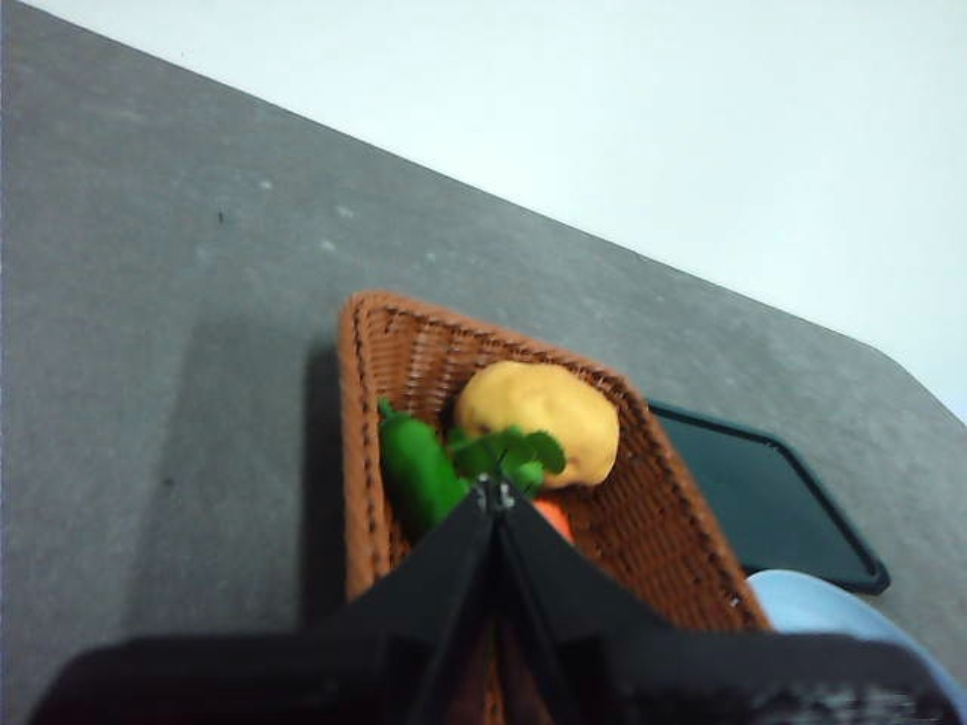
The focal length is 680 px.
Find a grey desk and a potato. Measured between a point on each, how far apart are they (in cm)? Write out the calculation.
Grey desk: pixel (166, 302), depth ~ 37.8 cm
Potato: pixel (538, 422), depth ~ 34.5 cm
Gap in the image plane ~ 21.1 cm
Depth gap = 37.8 - 34.5 = 3.3 cm
Straight-line distance = sqrt(gap in the image plane**2 + depth gap**2) = sqrt(21.1**2 + 3.3**2) = 21.4 cm
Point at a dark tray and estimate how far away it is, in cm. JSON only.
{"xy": [769, 506], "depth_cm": 52.6}
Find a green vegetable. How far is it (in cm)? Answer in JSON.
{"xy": [416, 467], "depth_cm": 30.4}
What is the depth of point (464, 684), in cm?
9.2
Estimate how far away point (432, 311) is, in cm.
38.1
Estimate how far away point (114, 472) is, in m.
0.278
